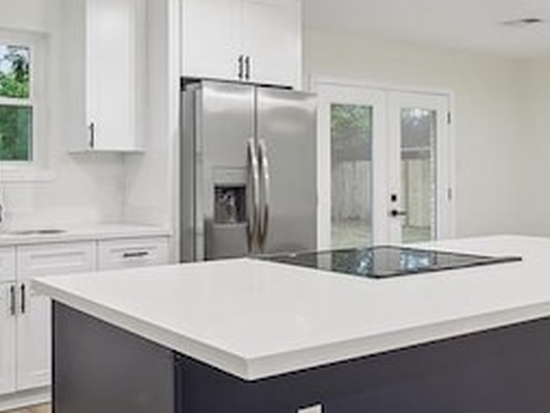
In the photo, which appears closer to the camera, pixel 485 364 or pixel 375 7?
pixel 485 364

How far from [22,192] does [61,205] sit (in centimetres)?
26

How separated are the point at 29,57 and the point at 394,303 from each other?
327 cm

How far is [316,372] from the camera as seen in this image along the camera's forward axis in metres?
1.70

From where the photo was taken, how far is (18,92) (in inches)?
160

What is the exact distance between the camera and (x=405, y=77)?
6343mm

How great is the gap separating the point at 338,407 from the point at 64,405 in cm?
82

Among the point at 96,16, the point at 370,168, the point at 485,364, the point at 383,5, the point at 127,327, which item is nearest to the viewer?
the point at 127,327

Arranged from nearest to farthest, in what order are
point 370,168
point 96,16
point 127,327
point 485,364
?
1. point 127,327
2. point 485,364
3. point 96,16
4. point 370,168

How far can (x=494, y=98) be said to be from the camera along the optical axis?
7.22 metres

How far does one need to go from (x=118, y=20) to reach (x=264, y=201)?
1411 millimetres

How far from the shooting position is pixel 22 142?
408cm

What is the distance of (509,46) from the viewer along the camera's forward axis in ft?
21.7

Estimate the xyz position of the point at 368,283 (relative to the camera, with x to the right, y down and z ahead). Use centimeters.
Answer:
(26, 21, 196)

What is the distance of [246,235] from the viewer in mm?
3985

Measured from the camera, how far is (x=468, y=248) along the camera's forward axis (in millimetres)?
2857

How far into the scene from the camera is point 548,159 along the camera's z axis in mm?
7278

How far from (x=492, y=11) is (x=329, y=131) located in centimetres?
156

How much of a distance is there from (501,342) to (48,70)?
10.4ft

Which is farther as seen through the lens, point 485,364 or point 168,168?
point 168,168

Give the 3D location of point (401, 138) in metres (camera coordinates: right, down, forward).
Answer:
(1.13, -0.64, 6.34)

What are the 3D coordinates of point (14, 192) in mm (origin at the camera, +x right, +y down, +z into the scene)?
(-1596, -88, 3985)
